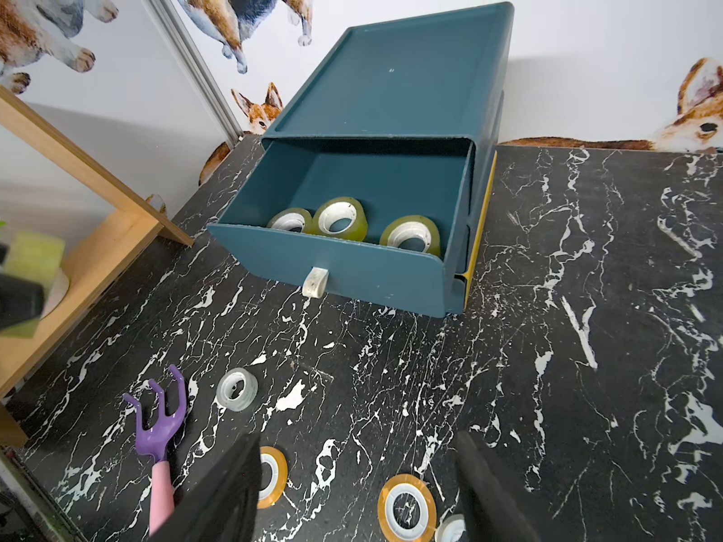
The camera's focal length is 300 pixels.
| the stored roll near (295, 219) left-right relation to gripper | Left. |
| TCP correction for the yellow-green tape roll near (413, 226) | 4.1cm to the right and 1.1cm up. |
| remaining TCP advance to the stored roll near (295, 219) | 22.1cm. |
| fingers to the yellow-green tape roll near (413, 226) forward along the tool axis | 17.3cm. |
